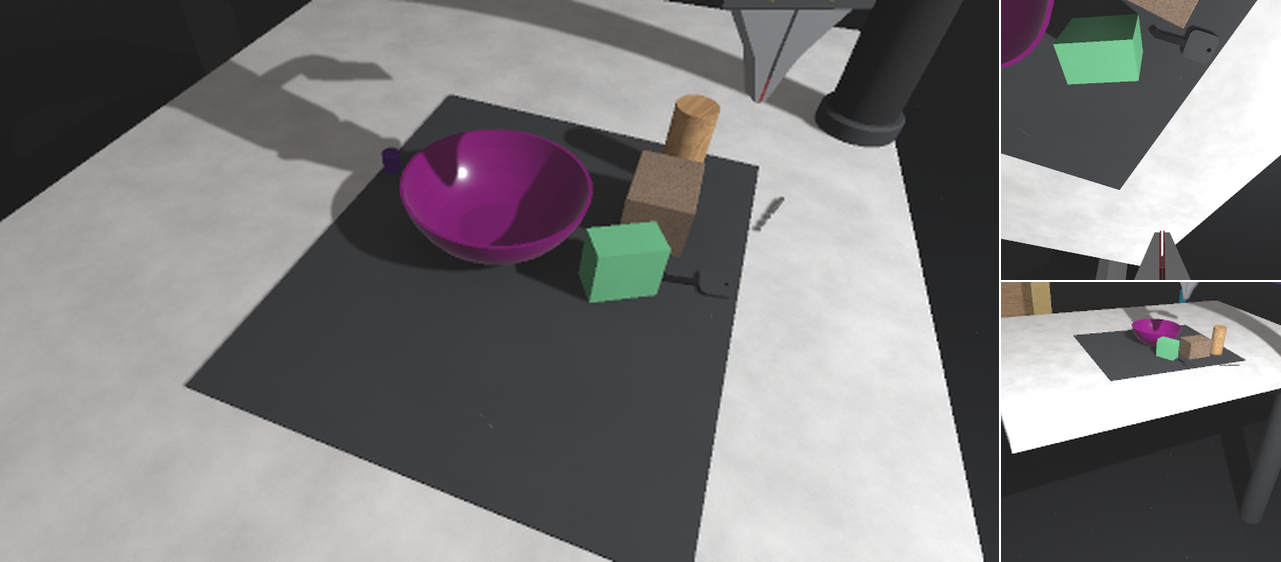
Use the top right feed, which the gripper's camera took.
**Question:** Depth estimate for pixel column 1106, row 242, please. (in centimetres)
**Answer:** 54.7

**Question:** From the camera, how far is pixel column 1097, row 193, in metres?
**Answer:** 0.424

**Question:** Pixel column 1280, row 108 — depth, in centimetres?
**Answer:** 28.4

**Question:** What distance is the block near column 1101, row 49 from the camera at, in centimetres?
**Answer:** 19.6

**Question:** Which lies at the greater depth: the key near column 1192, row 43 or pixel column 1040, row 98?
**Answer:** pixel column 1040, row 98

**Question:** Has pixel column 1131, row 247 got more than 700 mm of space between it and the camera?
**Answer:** No

